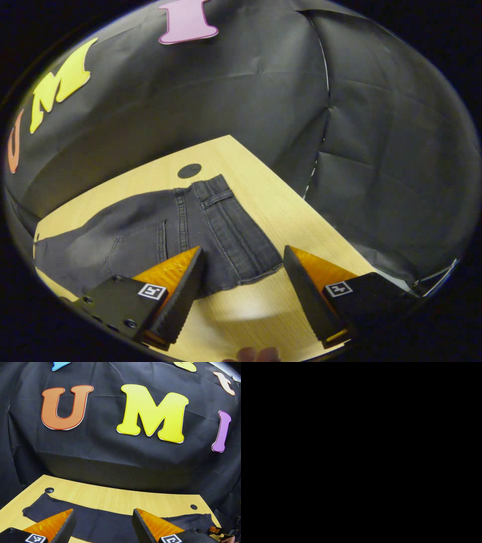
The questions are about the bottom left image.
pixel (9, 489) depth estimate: 518 millimetres.
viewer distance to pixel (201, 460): 601 millimetres.
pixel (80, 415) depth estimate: 551 millimetres.
